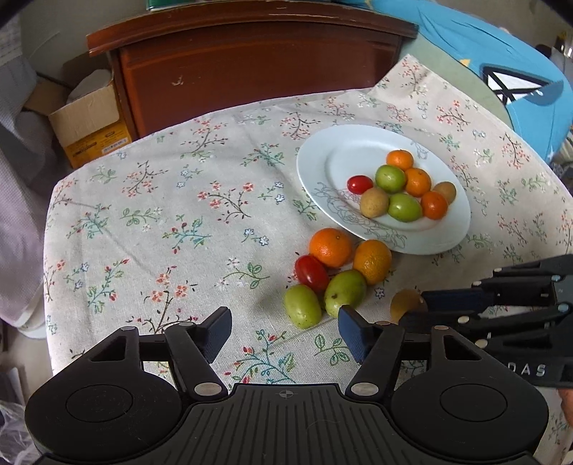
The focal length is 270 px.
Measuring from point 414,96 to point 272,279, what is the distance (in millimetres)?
414

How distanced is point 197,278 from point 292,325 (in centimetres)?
8.1

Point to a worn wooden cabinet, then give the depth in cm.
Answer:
(251, 72), 29.7 cm

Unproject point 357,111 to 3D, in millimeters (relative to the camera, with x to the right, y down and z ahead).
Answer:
(111, -215, 375)

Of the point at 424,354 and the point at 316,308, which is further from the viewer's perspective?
the point at 316,308

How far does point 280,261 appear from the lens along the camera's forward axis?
0.705ft

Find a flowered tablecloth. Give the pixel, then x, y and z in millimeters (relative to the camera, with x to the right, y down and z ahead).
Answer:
(161, 215), at (-119, -30, 232)

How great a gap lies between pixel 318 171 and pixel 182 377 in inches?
9.50

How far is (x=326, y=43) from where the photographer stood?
300 millimetres

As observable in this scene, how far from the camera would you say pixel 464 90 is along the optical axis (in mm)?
302

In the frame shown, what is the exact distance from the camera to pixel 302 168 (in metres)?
0.260

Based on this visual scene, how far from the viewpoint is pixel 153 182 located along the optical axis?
0.255 m

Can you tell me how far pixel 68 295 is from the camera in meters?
0.173

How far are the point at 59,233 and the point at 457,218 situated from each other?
16.70 inches

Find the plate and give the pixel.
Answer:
(315, 157)

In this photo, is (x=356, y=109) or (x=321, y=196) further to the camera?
(x=356, y=109)

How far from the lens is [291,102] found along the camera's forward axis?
358mm

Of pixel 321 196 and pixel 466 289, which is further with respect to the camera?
pixel 321 196

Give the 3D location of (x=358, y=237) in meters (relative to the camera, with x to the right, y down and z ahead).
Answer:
(0.062, -0.009, 0.231)

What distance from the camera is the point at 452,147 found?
352 millimetres

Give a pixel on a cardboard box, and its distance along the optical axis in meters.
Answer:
(90,122), 0.314 meters
